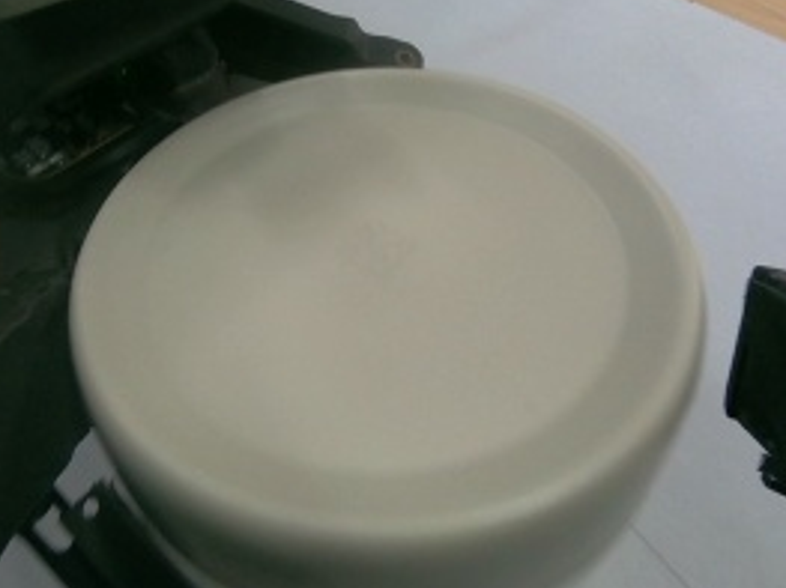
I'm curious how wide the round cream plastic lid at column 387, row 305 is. 0.073 metres
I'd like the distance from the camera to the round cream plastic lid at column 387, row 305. 0.078 metres
